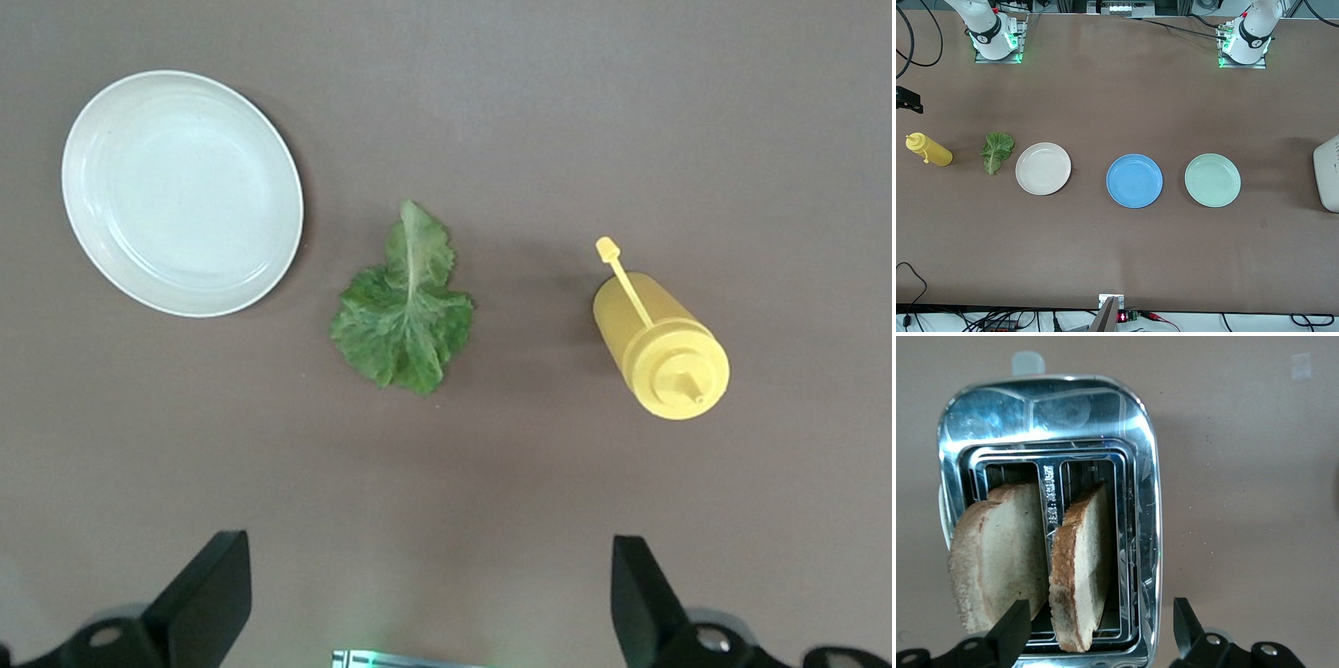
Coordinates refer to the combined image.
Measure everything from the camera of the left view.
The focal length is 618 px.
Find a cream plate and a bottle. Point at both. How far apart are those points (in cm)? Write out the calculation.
Cream plate: pixel (181, 191), depth ≈ 51.9 cm
Bottle: pixel (660, 350), depth ≈ 38.3 cm
Offset in the image plane ≈ 38.7 cm
Depth offset = 51.9 - 38.3 = 13.6 cm
Total distance = sqrt(offset in the image plane^2 + depth offset^2) = sqrt(38.7^2 + 13.6^2) = 41.0 cm
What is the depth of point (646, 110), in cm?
49.4
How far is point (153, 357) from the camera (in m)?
0.571
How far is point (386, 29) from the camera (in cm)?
48.1
